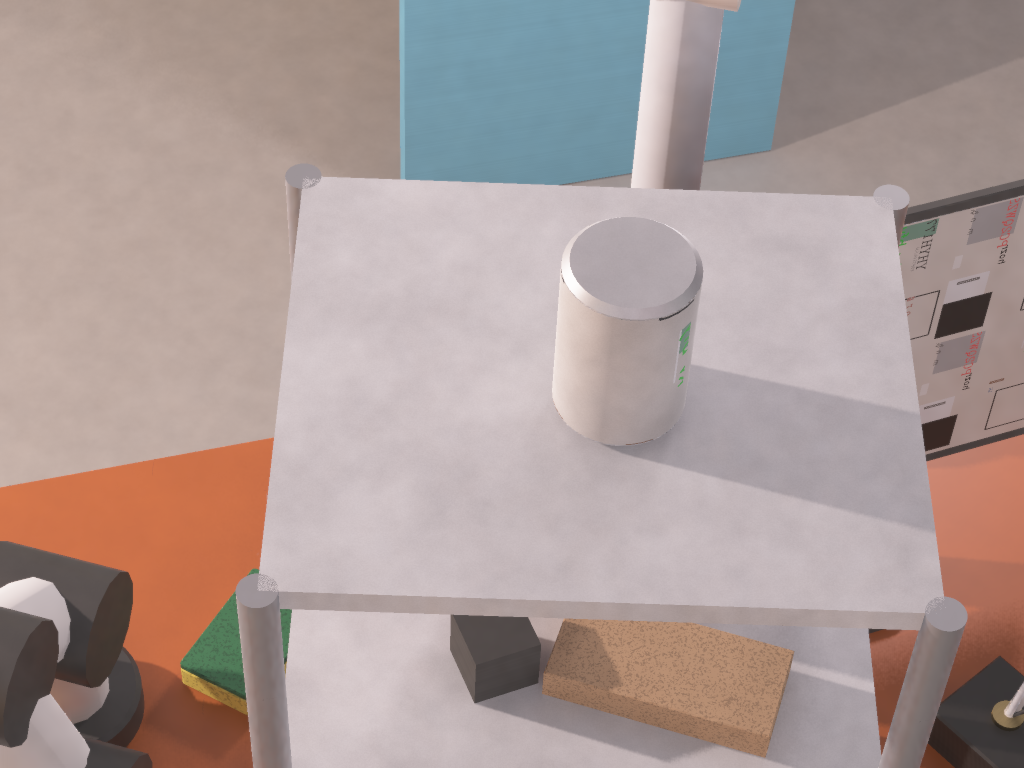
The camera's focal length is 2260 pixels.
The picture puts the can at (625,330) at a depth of 3.8 feet.
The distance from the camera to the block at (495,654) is 4.4 feet.
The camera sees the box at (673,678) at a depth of 4.4 feet.
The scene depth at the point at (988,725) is 5.8 feet.
